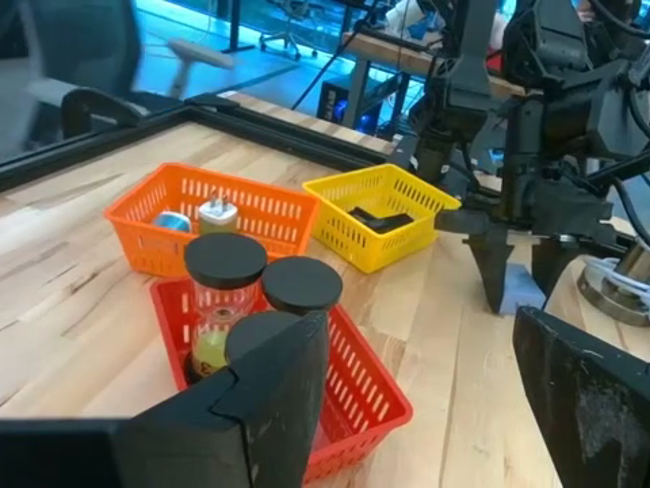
Query: Is the red basket near column 367, row 408 on the right-hand or left-hand side of the black lid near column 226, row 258 in this picture?
Options: right | left
Result: right
Query: Measured from the red basket near column 367, row 408, is the black lid up or down in the camera frame?
Options: down | up
Result: up
Query: Moving the gripper 3.2 inches ahead, are its fingertips left short of the black lid?
Options: Yes | No
Result: Yes
